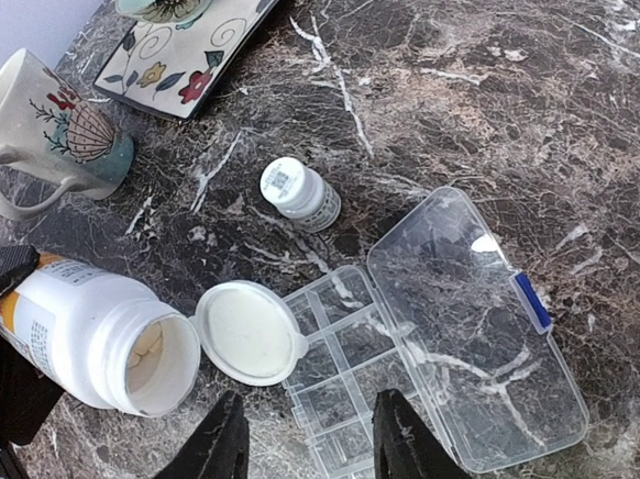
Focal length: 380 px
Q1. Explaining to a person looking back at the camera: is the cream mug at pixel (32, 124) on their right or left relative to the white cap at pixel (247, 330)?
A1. right

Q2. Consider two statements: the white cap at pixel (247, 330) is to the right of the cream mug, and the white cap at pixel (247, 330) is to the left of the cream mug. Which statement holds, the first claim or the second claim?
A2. the first claim

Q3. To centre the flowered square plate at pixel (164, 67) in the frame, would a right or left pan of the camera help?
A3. left

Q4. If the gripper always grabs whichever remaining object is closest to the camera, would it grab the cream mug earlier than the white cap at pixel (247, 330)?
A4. no

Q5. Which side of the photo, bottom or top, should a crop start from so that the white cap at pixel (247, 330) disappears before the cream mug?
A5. bottom

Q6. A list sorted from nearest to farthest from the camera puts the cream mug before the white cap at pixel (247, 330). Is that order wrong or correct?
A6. wrong

